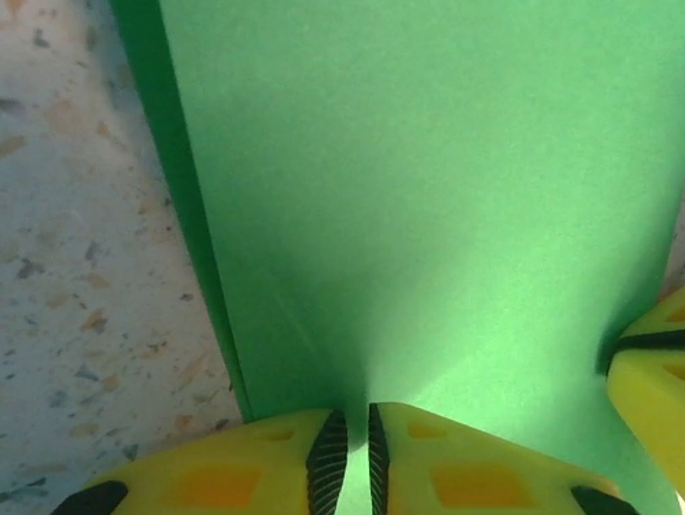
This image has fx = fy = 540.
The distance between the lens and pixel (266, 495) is 6.3 centimetres.
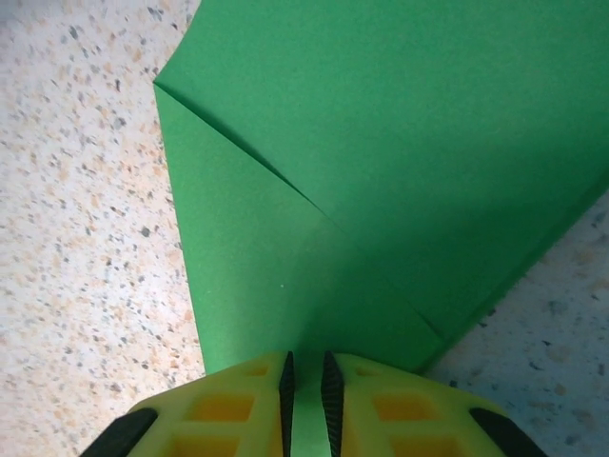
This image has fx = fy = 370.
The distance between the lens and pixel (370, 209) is 8.3 centimetres.
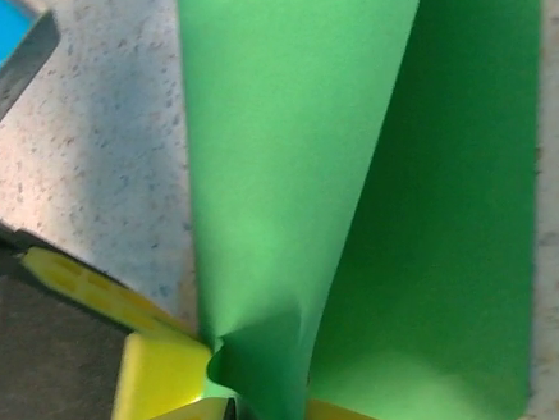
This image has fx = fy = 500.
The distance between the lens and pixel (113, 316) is 12.5 centimetres.
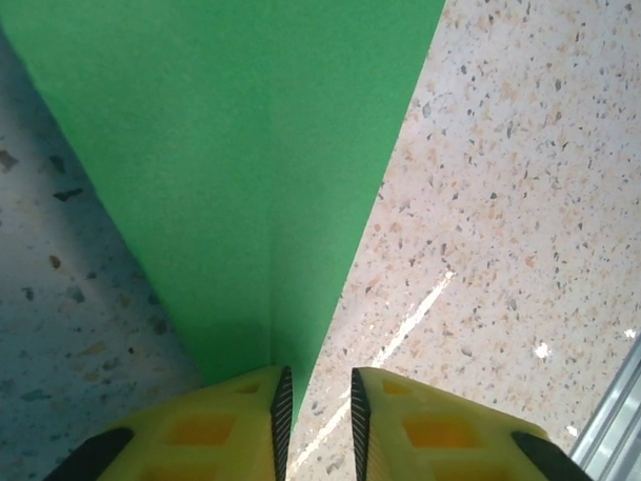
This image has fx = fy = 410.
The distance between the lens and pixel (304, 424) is 10.7 centimetres.
